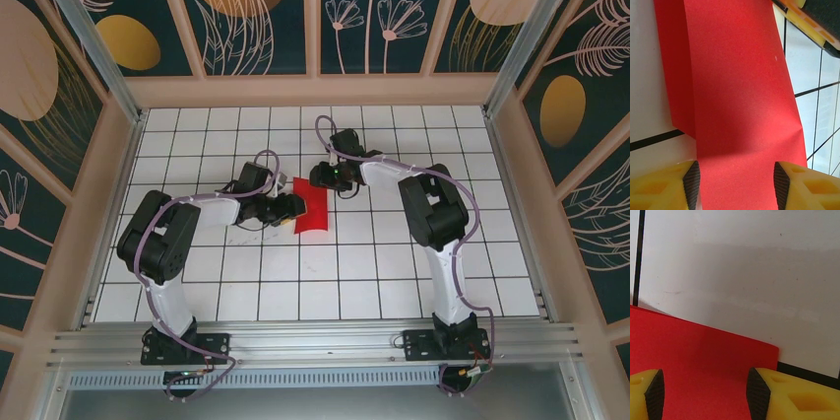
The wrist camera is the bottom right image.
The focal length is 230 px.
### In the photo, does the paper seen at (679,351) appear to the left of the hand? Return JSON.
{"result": true}

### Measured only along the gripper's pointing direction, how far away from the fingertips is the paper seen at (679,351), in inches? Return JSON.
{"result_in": 0.7}

